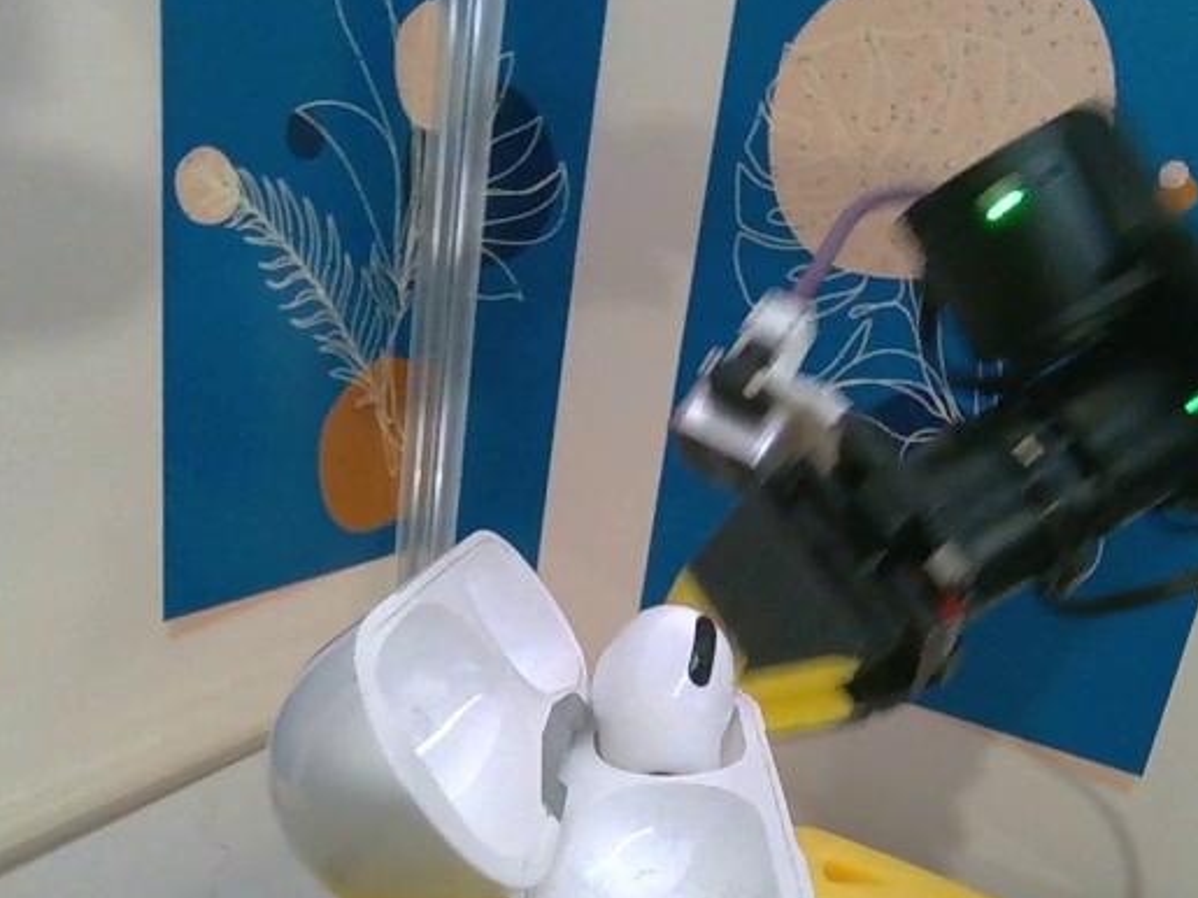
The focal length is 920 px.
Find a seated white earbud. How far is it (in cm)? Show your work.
Pixel: (666, 673)
Edge pixels: (592, 689), (733, 689)
Span in pixels = 733 - 592 = 141 px
Actual span ~ 1.4 cm
Distance = focal length * actual span / span in pixels = 920 * 1.4 / 141 = 9.1 cm
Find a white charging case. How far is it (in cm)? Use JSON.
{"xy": [445, 787], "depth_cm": 5.9}
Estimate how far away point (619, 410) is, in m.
0.797
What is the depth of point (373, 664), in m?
0.062
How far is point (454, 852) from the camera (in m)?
0.056
